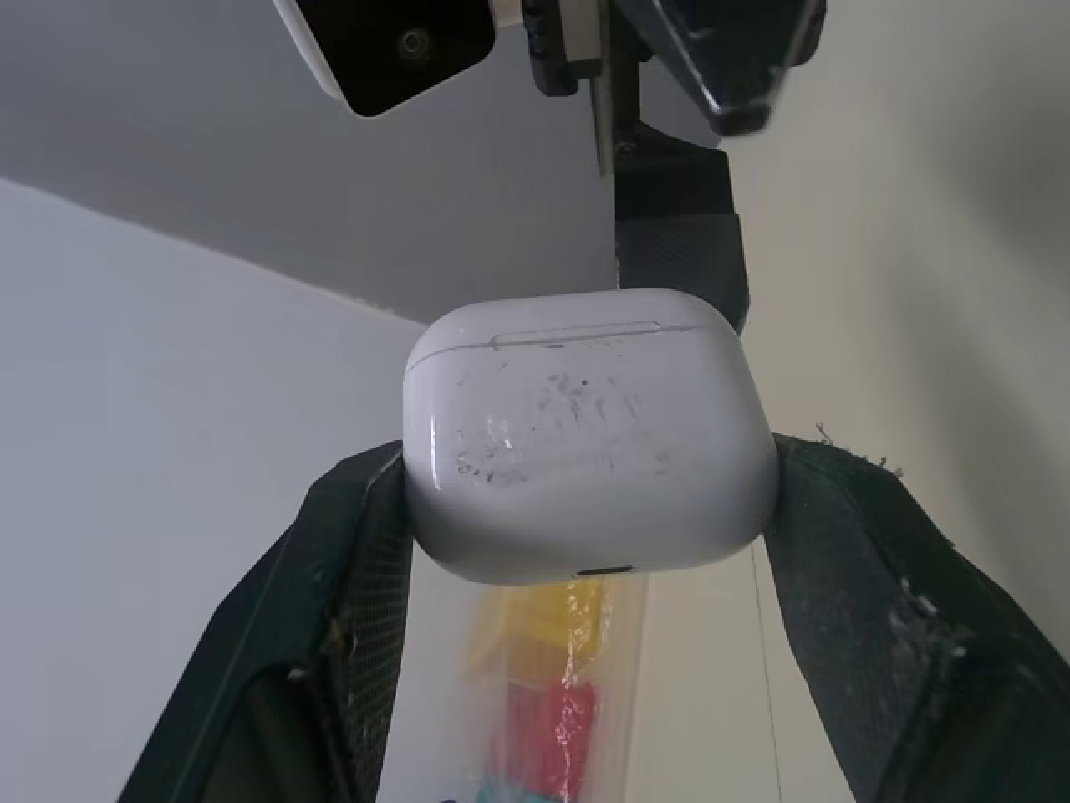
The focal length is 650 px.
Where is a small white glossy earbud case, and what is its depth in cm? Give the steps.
Location: (589, 435)
Opposite edges: (405, 453), (763, 417)
Apparent size = sqrt((763 - 405)**2 + (453 - 417)**2) = 360 px
Real size ~ 5.1 cm
Distance = focal length * real size / apparent size = 650 * 5.1 / 360 = 9.2 cm
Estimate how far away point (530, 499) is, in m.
0.085
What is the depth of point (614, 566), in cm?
8.9
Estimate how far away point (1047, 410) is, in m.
0.187
